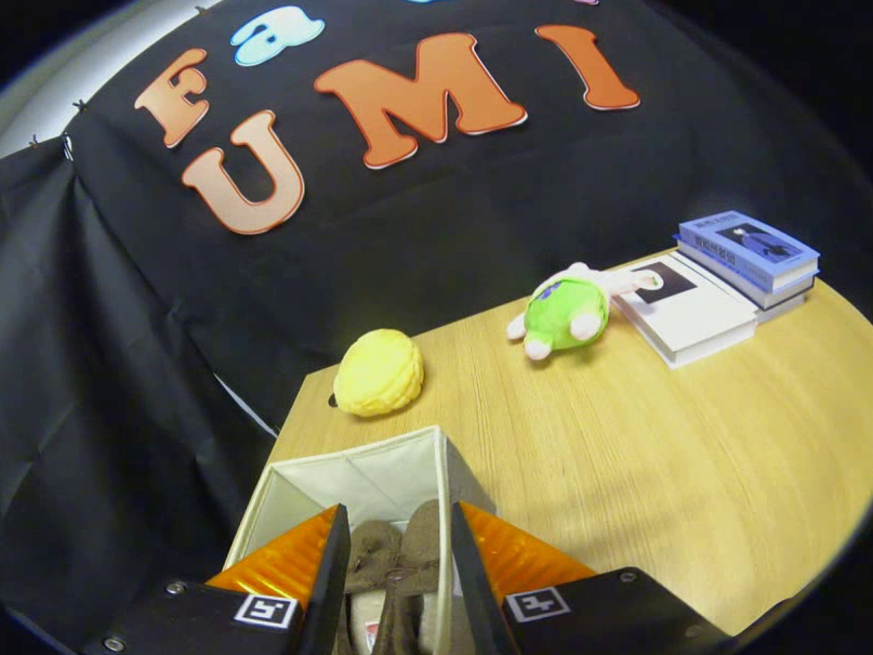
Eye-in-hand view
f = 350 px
(1) Pick the nearer of the yellow plush ball and the cream fabric storage box.
Solution: The cream fabric storage box
(2) How wide does the yellow plush ball measure (cm)?
Solution: 14.5 centimetres
(3) Find the distance between the green plush toy seen at (564, 312) and the wooden table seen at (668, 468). Report lengths in cm.
Solution: 26.8 centimetres
(4) How far apart are the cream fabric storage box seen at (386, 452) and the white book seen at (688, 310) in real space, point to point (cm)?
Solution: 47.9 centimetres
